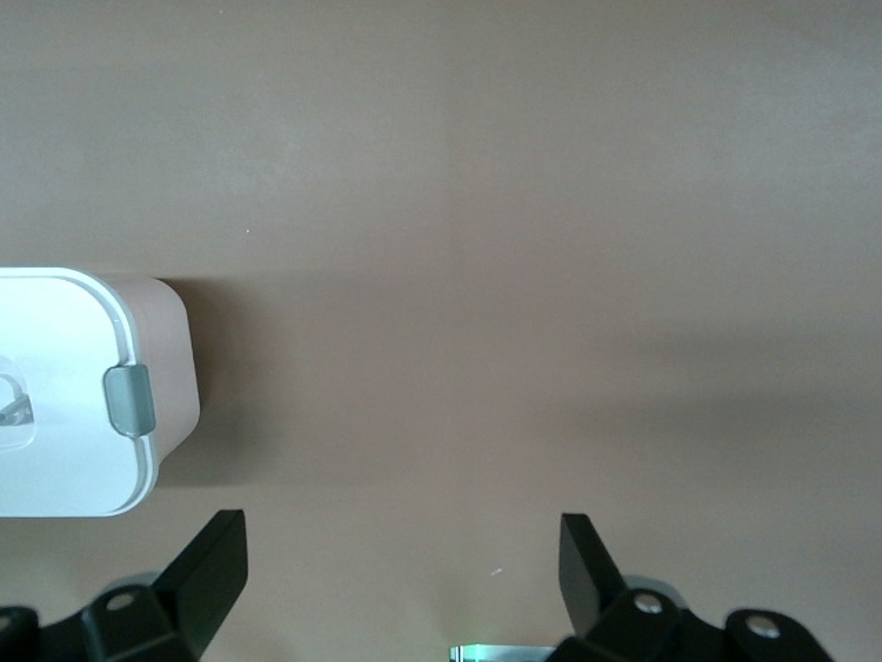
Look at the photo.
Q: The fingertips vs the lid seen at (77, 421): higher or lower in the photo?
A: The fingertips are lower in the photo.
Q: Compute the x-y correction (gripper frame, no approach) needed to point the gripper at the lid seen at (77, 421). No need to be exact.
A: It's 31 centimetres left and 5 centimetres down in the gripper's frame.
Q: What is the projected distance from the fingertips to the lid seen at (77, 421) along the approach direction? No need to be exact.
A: 30 centimetres forward.
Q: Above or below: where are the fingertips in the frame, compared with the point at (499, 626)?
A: The fingertips appear above the point at (499, 626) in the frame.
